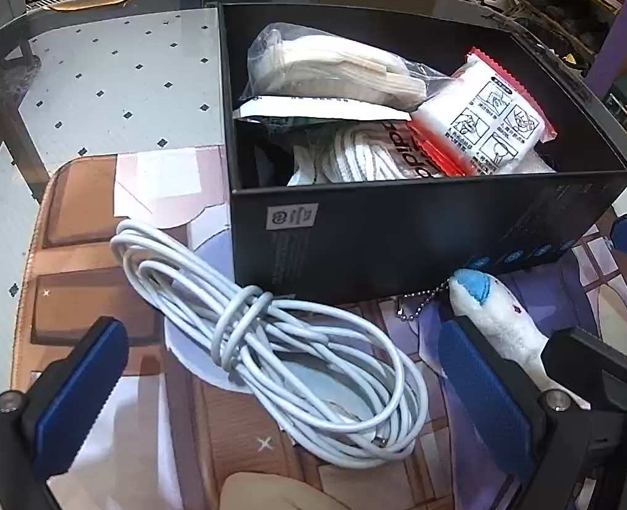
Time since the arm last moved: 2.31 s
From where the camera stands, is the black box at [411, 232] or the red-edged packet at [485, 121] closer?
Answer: The black box
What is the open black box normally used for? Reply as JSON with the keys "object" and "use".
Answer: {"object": "open black box", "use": "holding and storing items"}
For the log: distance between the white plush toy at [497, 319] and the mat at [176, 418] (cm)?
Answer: 12 cm
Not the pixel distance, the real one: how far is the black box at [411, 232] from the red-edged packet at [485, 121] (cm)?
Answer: 8 cm
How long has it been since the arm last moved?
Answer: It has been 2.31 s since the arm last moved.
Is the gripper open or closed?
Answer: It is open.
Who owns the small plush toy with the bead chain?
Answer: Can't tell from the photo.
